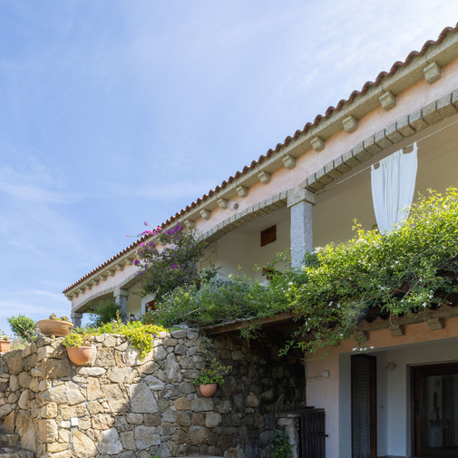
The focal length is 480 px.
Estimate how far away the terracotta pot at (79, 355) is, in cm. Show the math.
Opposite edges: (66, 350), (93, 350)
Physical size ~ 36.6 cm
Size in pixels = 93 - 66 = 27 px
Depth = focal length * physical size / size in pixels = 480 * 36.6 / 27 = 650.7 cm
